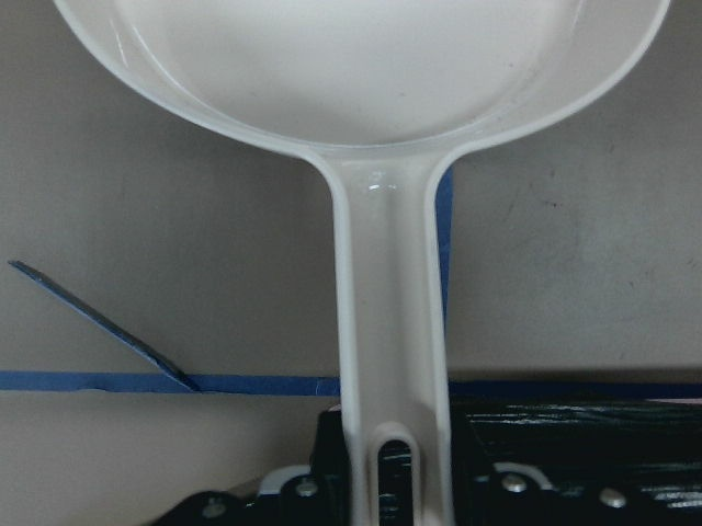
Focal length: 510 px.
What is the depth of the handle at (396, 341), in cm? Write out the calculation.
Real size ≈ 2.9 cm
Opposite edges: (340, 343), (443, 340)
Size in the image = √((443 − 340)² + (343 − 340)²) = 103 px
Distance from the camera = focal length × real size ÷ size in the image = 510 × 2.9 ÷ 103 = 14.4 cm
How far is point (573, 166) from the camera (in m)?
0.248
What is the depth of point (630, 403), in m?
0.230
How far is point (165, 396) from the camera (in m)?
0.251
